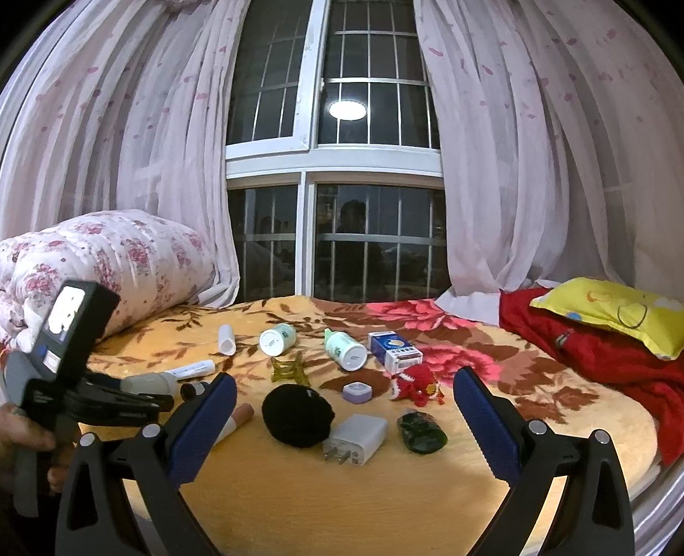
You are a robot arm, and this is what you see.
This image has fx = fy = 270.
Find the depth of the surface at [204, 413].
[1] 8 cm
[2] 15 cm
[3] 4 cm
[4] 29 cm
1
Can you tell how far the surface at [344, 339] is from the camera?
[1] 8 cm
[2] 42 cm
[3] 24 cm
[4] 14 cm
2
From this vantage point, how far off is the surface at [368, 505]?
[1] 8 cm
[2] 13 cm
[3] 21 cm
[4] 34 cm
2
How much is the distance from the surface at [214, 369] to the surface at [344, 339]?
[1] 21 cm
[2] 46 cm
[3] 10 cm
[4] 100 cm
1
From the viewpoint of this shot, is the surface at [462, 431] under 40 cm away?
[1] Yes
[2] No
1
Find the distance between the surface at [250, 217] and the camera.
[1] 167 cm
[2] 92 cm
2
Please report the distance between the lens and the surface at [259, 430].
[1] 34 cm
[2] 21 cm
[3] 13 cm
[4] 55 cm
2
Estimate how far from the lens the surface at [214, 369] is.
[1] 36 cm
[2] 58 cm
1
